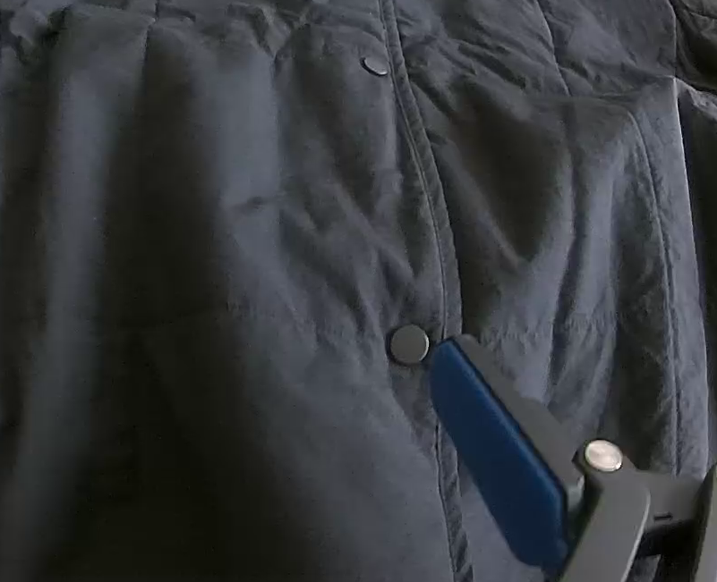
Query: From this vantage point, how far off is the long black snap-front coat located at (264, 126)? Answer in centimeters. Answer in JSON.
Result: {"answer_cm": 23.7}
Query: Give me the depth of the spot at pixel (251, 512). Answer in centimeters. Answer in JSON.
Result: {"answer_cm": 17.0}
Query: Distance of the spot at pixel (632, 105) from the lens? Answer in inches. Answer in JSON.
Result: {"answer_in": 11.5}
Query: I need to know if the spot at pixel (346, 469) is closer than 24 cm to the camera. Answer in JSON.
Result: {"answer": true}
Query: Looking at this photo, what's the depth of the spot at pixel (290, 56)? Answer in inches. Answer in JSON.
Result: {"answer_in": 10.1}
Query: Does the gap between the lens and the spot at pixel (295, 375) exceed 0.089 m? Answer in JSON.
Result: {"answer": true}
